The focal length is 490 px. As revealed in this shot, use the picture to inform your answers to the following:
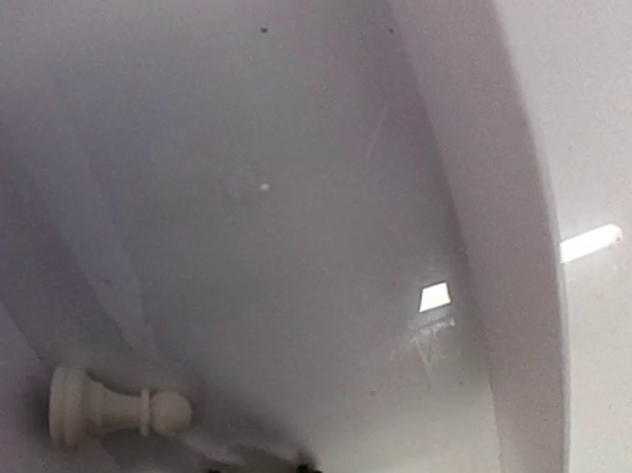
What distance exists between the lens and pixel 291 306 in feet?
0.256

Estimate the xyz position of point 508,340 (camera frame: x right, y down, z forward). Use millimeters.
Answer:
(35, 18, 83)

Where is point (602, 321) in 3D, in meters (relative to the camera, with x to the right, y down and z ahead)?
(0.056, 0.016, 0.084)

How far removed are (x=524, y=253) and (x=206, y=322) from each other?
2.10 inches

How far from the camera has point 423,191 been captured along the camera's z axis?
0.072 m

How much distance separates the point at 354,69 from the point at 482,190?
0.087 ft

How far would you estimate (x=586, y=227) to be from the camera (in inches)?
3.00

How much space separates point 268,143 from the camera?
0.068 metres

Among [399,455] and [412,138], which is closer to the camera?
[412,138]

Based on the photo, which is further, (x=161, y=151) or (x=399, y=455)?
(x=399, y=455)

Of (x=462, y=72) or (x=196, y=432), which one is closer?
(x=462, y=72)

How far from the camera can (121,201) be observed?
0.228ft

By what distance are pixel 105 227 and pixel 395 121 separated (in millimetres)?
46

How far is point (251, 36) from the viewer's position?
0.203 feet

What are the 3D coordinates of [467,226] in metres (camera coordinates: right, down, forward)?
(0.023, -0.002, 0.074)

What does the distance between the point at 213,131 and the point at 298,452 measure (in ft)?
0.207

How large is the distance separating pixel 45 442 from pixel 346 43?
0.268 ft

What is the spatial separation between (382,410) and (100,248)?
0.189 ft

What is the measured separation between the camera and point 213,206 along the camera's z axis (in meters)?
0.071

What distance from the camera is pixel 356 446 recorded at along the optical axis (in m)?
0.091

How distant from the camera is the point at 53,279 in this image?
0.074m
